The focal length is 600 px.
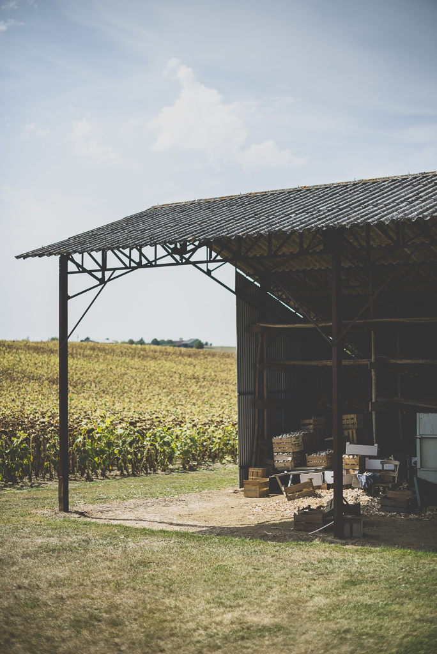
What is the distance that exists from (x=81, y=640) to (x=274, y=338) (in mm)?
11647

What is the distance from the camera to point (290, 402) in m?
17.2

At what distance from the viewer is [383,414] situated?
1680 centimetres

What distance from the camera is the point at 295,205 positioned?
13.0 meters

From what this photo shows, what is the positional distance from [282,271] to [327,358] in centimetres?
311

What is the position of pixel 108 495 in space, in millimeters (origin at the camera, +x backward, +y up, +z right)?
(-14766, -4129, -2693)

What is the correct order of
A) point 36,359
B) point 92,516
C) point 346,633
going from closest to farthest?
point 346,633 < point 92,516 < point 36,359

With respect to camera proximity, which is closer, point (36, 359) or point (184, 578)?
point (184, 578)

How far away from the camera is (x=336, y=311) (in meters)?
10.2

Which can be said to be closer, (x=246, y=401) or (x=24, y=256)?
(x=24, y=256)

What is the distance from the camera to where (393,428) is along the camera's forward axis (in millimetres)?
16625

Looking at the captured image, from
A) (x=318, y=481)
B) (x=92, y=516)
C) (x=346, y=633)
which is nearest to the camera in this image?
(x=346, y=633)

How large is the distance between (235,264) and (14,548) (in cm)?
957

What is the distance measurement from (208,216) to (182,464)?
9936 mm

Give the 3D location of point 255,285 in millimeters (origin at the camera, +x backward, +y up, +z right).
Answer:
(-16359, 1133, 995)

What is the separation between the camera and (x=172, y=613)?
6.55 m

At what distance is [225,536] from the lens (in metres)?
10.4

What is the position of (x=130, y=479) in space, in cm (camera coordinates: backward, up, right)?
(-1795, -453, -263)

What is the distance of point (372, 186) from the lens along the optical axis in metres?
13.7

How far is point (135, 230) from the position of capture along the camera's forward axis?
43.7ft

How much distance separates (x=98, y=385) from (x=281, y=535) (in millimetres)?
35424

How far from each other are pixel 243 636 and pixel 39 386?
1493 inches

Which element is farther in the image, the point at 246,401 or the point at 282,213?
the point at 246,401
